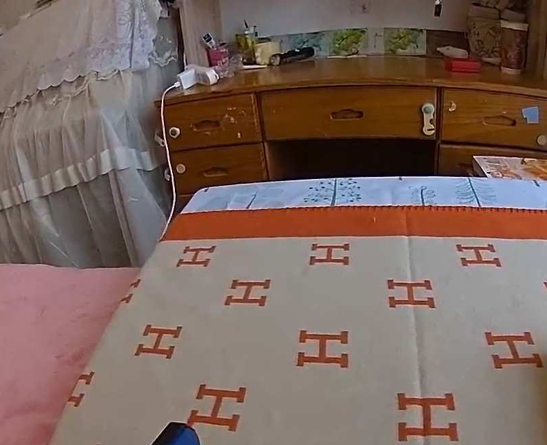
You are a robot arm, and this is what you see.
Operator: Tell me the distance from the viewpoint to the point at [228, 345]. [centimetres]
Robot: approx. 38.8 centimetres
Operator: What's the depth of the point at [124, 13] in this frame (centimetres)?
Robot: approx. 124.4 centimetres
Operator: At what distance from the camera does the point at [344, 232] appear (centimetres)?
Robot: approx. 52.3 centimetres
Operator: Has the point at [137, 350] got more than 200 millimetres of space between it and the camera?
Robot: yes
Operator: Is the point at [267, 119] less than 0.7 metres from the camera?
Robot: no
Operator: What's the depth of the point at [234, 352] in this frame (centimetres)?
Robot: approx. 38.0 centimetres
